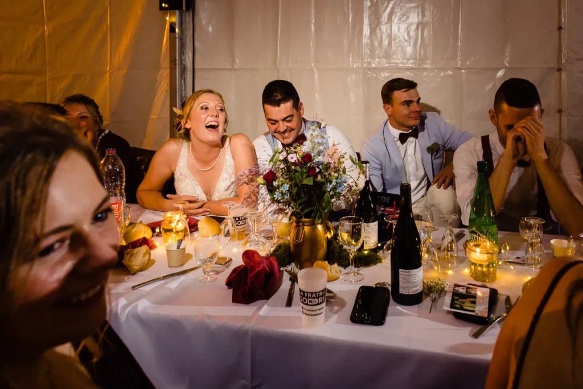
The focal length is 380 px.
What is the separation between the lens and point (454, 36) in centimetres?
291

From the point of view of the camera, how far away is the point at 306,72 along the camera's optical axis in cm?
321

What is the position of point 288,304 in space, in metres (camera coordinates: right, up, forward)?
(-0.01, -0.33, 1.15)

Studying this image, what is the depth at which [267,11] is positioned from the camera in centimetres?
319

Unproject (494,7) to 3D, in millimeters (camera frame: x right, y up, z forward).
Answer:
(1492, 1377, 2822)

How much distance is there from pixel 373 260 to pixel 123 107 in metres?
2.94

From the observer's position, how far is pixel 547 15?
2.75 meters

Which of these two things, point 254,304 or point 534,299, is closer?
point 534,299

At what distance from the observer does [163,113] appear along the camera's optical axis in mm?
3465

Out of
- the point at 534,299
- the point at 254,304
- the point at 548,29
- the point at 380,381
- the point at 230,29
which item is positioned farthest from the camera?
the point at 230,29

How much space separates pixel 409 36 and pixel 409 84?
1.18ft

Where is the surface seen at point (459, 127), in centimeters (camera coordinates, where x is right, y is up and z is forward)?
(134, 53, 306)

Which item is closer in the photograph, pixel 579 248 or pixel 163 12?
pixel 579 248

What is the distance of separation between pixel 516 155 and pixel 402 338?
62.4 inches

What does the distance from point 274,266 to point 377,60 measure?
7.82 ft

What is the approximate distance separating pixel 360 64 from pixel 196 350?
2.64 m

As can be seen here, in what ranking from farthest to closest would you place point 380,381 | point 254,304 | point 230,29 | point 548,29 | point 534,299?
point 230,29
point 548,29
point 254,304
point 380,381
point 534,299

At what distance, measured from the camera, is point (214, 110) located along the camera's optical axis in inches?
102

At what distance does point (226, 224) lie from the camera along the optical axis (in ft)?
5.54

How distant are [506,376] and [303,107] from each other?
2859mm

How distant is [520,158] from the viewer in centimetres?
242

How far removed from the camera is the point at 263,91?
3.20m

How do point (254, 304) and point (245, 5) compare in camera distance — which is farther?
point (245, 5)
